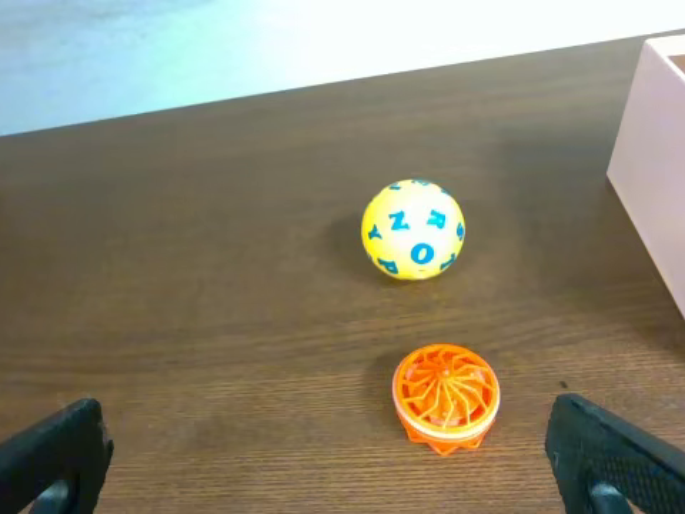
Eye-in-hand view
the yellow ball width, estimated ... 0.06 m
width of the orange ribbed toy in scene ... 0.05 m
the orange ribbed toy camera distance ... 0.22 m
